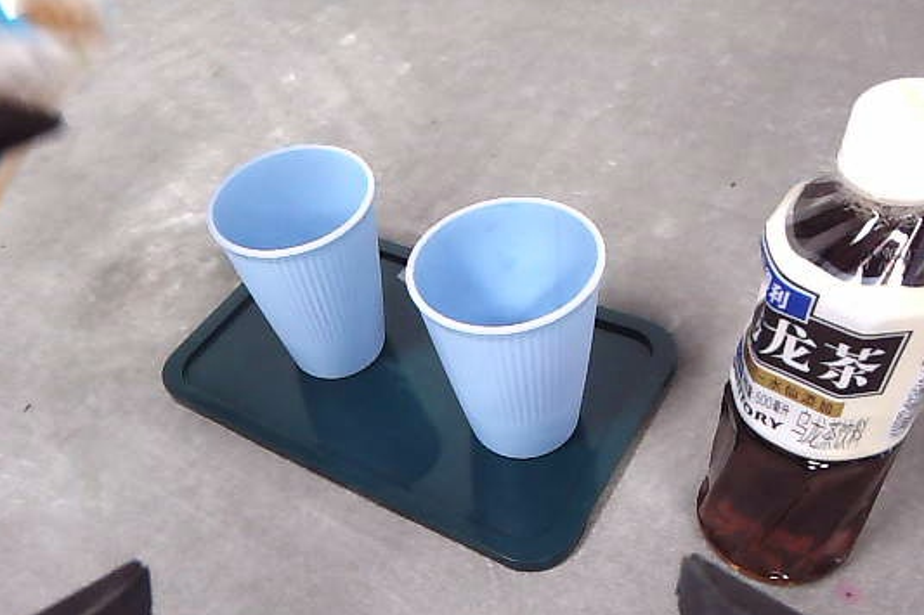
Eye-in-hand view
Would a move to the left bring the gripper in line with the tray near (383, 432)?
yes
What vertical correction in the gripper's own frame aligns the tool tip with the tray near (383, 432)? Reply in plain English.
The TCP, moving up or down in the tool frame to center on the tray near (383, 432), needs to go 9.9 centimetres down.
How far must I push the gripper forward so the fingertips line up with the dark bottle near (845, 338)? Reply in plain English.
The forward offset of the dark bottle near (845, 338) from the gripper's fingertips along the tool axis is 10.6 centimetres.
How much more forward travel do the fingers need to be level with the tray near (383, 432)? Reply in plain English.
In the pointing direction, the distance still to close between the jaws and the tray near (383, 432) is 28.2 centimetres.
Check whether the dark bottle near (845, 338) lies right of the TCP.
yes
